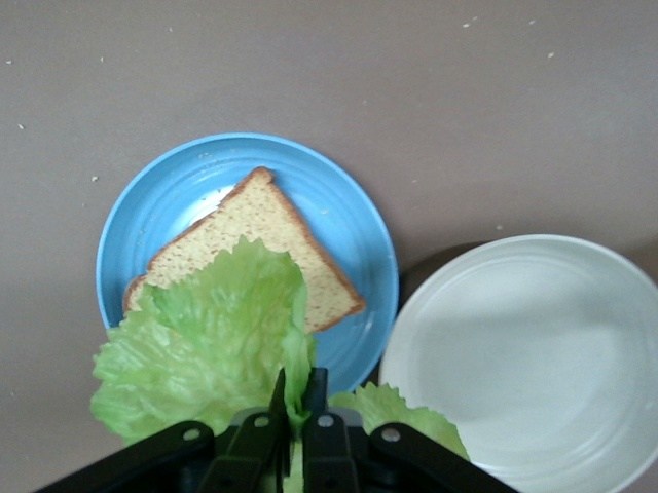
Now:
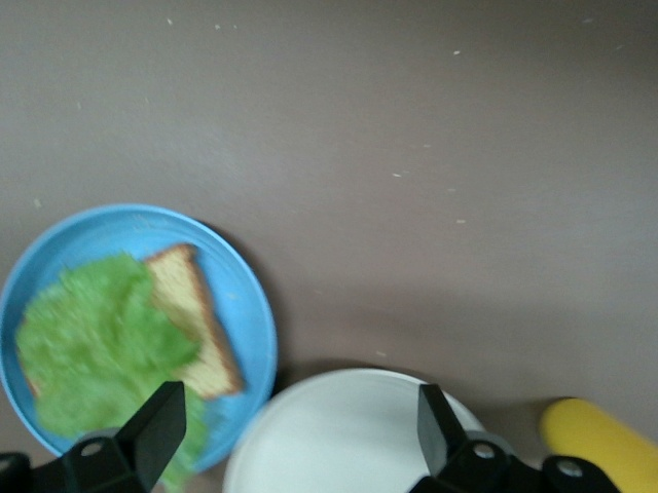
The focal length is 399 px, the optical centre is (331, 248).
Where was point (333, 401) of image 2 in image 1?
[466, 286]
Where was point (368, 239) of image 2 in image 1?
[453, 107]
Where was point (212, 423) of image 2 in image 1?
[343, 349]
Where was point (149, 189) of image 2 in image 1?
[203, 126]
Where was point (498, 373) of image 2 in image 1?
[633, 210]
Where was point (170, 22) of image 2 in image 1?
out of view
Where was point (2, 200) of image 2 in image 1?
[59, 186]
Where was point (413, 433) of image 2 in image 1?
[558, 299]
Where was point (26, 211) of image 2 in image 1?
[85, 189]
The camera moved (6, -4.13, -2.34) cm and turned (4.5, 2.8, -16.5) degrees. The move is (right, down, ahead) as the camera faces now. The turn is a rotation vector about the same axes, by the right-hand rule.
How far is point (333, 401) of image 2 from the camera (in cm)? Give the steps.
Match in image 1: (466, 286)
Lens distortion: small
Without the rotation = (466, 286) rotated by (-4.5, -2.8, 16.5) degrees = (426, 351)
Shift in x = 426 - 333 = 93 px
Pixels from centre = 426 - 331 = 95 px
Depth = (focal length * move right - pixels from centre * move ahead) / shift = (399 * 6 - 95 * (-2.34)) / 93 = (2394 - (-222.3)) / 93 = 2616.3 / 93 = 28.1 cm
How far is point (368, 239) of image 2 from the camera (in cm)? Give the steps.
Match in image 1: (453, 107)
Lens distortion: small
Without the rotation = (453, 107) rotated by (-4.5, -2.8, 16.5) degrees = (459, 179)
Shift in x = 459 - 368 = 91 px
Pixels from centre = 459 - 331 = 128 px
Depth = (focal length * move right - pixels from centre * move ahead) / shift = (399 * 6 - 128 * (-2.34)) / 91 = (2394 - (-299.52)) / 91 = 2693.52 / 91 = 29.6 cm
